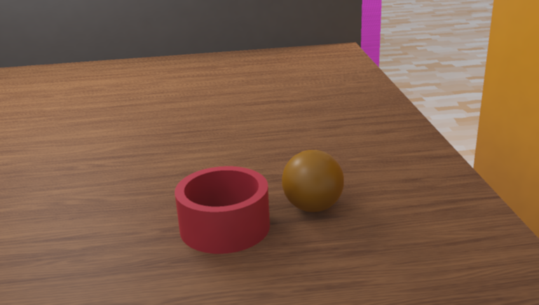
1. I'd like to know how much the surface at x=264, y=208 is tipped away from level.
approx. 90 degrees
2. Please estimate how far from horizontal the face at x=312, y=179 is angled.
approx. 60 degrees
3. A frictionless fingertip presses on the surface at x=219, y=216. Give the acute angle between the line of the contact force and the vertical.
approx. 90 degrees
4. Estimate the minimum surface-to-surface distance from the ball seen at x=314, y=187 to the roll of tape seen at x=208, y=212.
approx. 0.8 inches
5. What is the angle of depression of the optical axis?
approx. 26 degrees
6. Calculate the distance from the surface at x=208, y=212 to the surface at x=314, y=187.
approx. 4.5 inches
